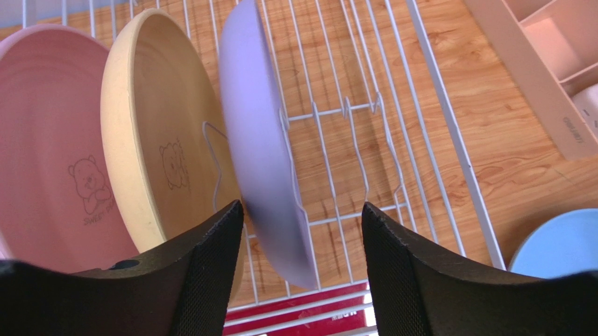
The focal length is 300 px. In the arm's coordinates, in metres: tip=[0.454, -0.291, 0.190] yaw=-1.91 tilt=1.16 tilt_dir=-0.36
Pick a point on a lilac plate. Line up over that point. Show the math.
Lilac plate: at (256, 139)
Where the gripper would land: (294, 235)
Gap right in the picture ≈ -0.020 m
Gap up in the picture ≈ 0.025 m
Picture right, in the arm's axes = (cos(yaw), sin(yaw)) = (cos(-1.91), sin(-1.91)) = (-0.333, -0.943)
Picture up, in the arm's axes = (-sin(yaw), cos(yaw)) = (0.943, -0.333)
Move = gap right × picture right + gap up × picture up = -0.020 × (-0.333, -0.943) + 0.025 × (0.943, -0.333) = (0.030, 0.011) m
New position = tip + move = (0.454, -0.291) + (0.030, 0.011) = (0.484, -0.280) m
Distance to move = √(0.030² + 0.011²) = 0.032 m
Lined up already (within 0.02 m)? 0.032 ≥ 0.02, so no
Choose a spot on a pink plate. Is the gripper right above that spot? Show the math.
Pink plate: at (49, 154)
Where the gripper would land: (294, 235)
Gap right in the picture ≈ -0.147 m
Gap up in the picture ≈ 0.033 m
Picture right, in the arm's axes = (cos(yaw), sin(yaw)) = (cos(-1.91), sin(-1.91)) = (-0.333, -0.943)
Picture up, in the arm's axes = (-sin(yaw), cos(yaw)) = (0.943, -0.333)
Move = gap right × picture right + gap up × picture up = -0.147 × (-0.333, -0.943) + 0.033 × (0.943, -0.333) = (0.080, 0.128) m
New position = tip + move = (0.454, -0.291) + (0.080, 0.128) = (0.534, -0.163) m
Distance to move = √(0.080² + 0.128²) = 0.151 m
Lined up (within 0.02 m)? 0.151 ≥ 0.02, so no
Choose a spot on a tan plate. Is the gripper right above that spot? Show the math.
Tan plate: at (154, 139)
Where the gripper would land: (294, 235)
Gap right in the picture ≈ -0.089 m
Gap up in the picture ≈ 0.046 m
Picture right, in the arm's axes = (cos(yaw), sin(yaw)) = (cos(-1.91), sin(-1.91)) = (-0.333, -0.943)
Picture up, in the arm's axes = (-sin(yaw), cos(yaw)) = (0.943, -0.333)
Move = gap right × picture right + gap up × picture up = -0.089 × (-0.333, -0.943) + 0.046 × (0.943, -0.333) = (0.073, 0.069) m
New position = tip + move = (0.454, -0.291) + (0.073, 0.069) = (0.527, -0.222) m
Distance to move = √(0.073² + 0.069²) = 0.100 m
Lined up (within 0.02 m)? 0.100 ≥ 0.02, so no
